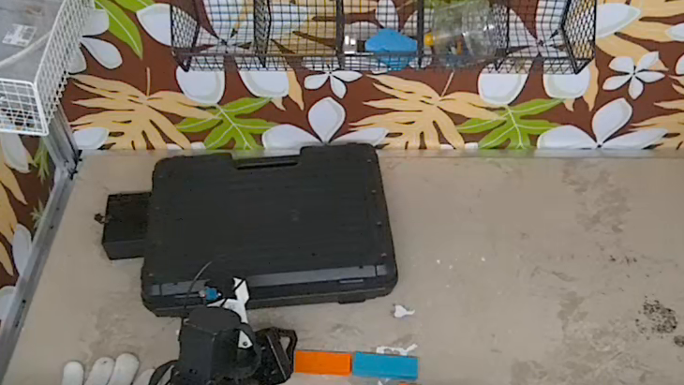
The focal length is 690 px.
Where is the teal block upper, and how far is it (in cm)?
(368, 363), 97.9 cm
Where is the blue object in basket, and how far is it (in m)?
(394, 47), 0.971 m
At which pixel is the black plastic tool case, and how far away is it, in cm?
(315, 228), 102.9 cm
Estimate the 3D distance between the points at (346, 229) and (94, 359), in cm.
40.4
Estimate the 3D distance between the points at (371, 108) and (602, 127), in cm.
41.8
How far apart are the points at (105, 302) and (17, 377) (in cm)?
15.5
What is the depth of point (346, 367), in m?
0.95
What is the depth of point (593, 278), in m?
1.07
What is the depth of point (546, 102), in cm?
119.2
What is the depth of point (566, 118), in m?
1.21
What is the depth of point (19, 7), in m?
0.93
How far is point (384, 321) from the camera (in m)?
1.02
